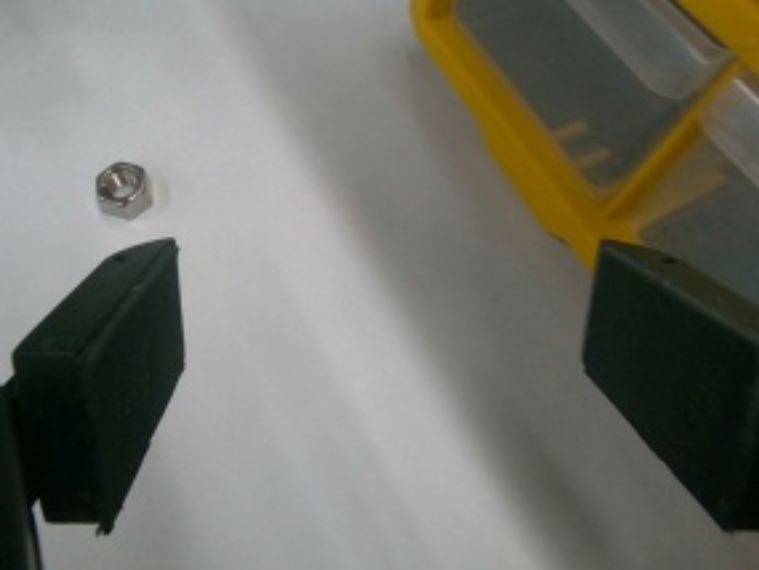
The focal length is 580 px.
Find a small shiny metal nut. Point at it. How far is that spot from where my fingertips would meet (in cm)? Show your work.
Where the fingertips would meet: at (375, 283), depth ≈ 11.2 cm
Small shiny metal nut: at (123, 190), depth ≈ 25.1 cm
Ahead = object depth − fingertip depth = 25.1 − 11.2 = 13.9 cm
Right of the fingertips ≈ -9.8 cm
Down from the fingertips ≈ -3.2 cm
Total distance = √(ahead² + right² + down²) = √(13.9² + (-9.8)² + (-3.2)²) = 17.3 cm
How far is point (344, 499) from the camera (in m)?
0.200
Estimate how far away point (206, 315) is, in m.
0.230
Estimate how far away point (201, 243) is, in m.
0.243
